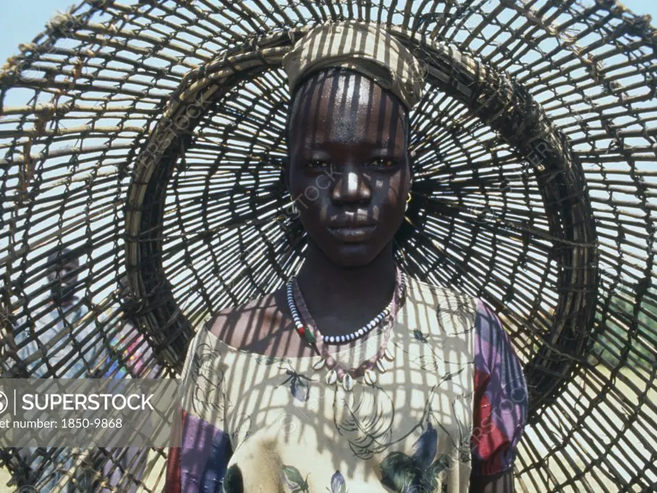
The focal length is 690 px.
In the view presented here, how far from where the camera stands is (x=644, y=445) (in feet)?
4.06

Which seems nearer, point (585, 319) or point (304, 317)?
point (304, 317)

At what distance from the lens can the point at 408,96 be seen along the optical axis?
44.4 inches

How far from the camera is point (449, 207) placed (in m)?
1.42

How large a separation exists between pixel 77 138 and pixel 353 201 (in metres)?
0.57

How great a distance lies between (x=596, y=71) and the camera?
3.61 feet

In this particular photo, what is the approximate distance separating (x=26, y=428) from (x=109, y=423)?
0.58 ft

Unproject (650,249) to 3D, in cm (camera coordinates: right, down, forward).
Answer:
(58, 0, 122)

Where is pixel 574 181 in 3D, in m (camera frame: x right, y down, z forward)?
(0.44, -0.12, 1.22)

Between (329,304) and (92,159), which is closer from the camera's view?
(329,304)

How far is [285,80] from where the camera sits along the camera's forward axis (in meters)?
1.35

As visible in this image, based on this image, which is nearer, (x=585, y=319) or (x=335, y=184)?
(x=335, y=184)

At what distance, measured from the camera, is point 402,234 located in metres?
1.48

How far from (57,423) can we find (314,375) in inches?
22.4

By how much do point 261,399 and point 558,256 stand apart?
0.64 meters

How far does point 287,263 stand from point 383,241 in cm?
53

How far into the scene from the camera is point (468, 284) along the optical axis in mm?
1489

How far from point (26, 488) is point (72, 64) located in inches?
27.8

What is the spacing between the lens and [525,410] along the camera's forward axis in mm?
1078

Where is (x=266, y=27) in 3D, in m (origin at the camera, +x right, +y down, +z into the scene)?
(-0.11, -0.40, 1.25)

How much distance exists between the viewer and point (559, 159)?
1.21 m
